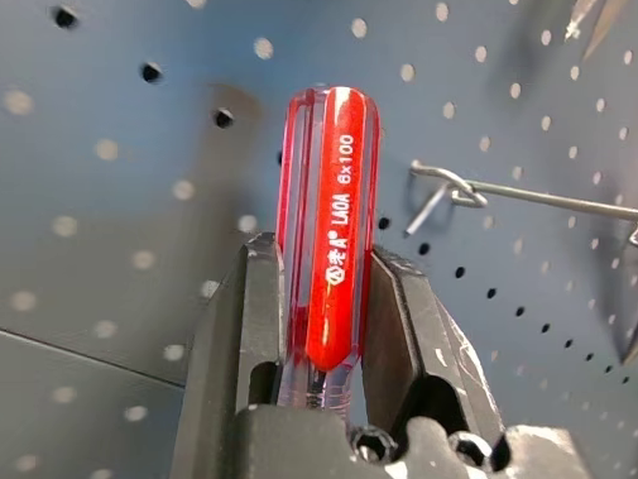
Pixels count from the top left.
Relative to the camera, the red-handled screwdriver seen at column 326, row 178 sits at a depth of 10.8 centimeters.
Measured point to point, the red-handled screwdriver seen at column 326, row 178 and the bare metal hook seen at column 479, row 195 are 10.8 centimeters apart.
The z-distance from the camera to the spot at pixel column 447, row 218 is 19.7 centimeters.
